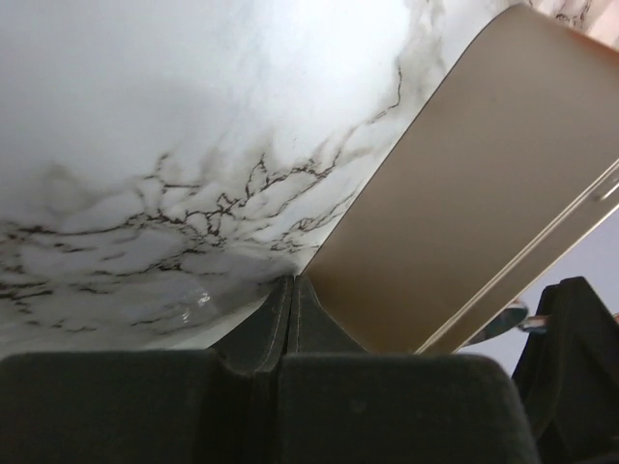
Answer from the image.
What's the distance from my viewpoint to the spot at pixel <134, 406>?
Roughly 1.2 in.
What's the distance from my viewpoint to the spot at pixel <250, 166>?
Roughly 3.5 in.
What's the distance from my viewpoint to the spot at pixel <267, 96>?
Roughly 3.0 in.
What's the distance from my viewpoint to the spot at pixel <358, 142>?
Roughly 4.4 in.
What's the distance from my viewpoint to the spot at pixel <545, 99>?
Roughly 4.0 in.
